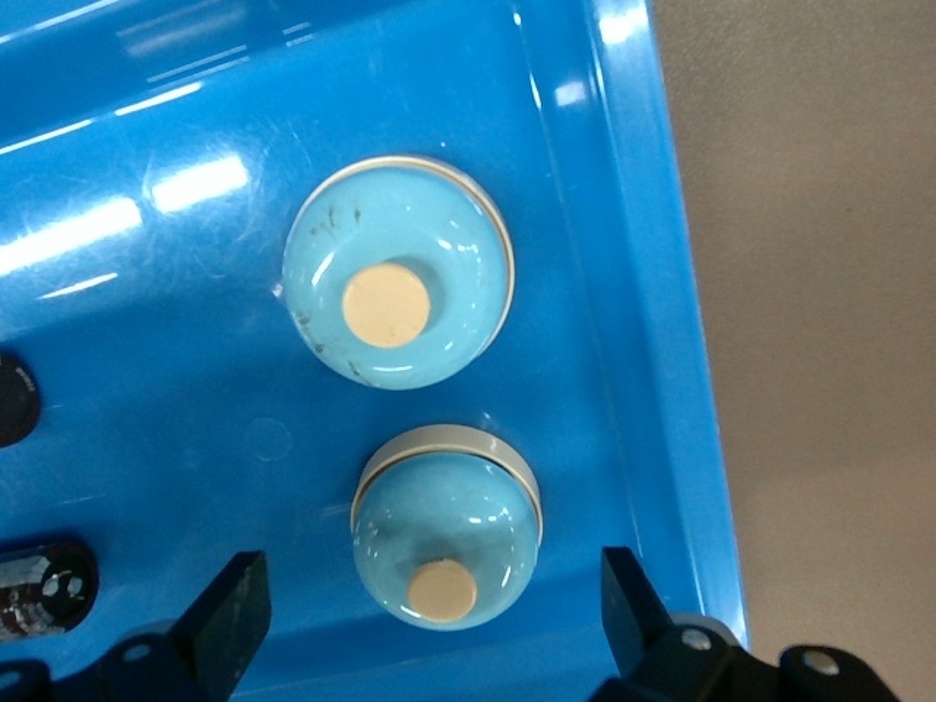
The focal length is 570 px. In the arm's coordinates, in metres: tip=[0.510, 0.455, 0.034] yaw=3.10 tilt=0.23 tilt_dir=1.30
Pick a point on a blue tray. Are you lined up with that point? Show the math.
Blue tray: pixel (170, 127)
Where the gripper would land: (434, 559)
Gap right in the image ~ -0.074 m
Gap up in the image ~ 0.119 m
Image right, in the arm's axes = (cos(yaw), sin(yaw)) = (cos(3.10), sin(3.10)) = (-0.999, 0.042)
Image up, in the arm's axes = (-sin(yaw), cos(yaw)) = (-0.042, -0.999)
Move = gap right * image right + gap up * image up = -0.074 * (-0.999, 0.042) + 0.119 * (-0.042, -0.999) = (0.069, -0.122) m
Target = tip + move = (0.510, 0.455) + (0.069, -0.122) = (0.579, 0.333) m
Distance to move = sqrt(0.069**2 + (-0.122)**2) = 0.140 m
Lined up (within 0.02 m)? 0.140 >= 0.02, so no
